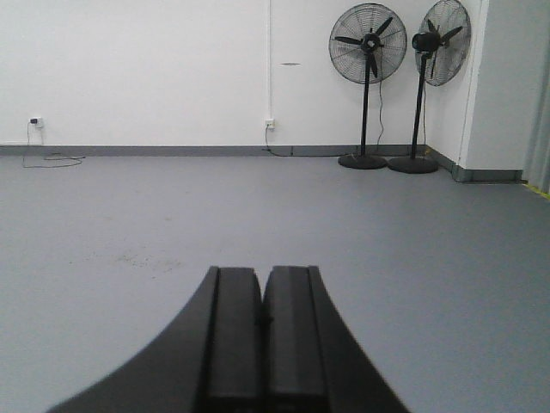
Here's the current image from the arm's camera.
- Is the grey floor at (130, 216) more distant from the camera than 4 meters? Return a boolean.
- false
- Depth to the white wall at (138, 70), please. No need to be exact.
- 3.7 meters
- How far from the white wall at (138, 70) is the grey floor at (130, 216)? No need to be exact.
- 1.7 meters
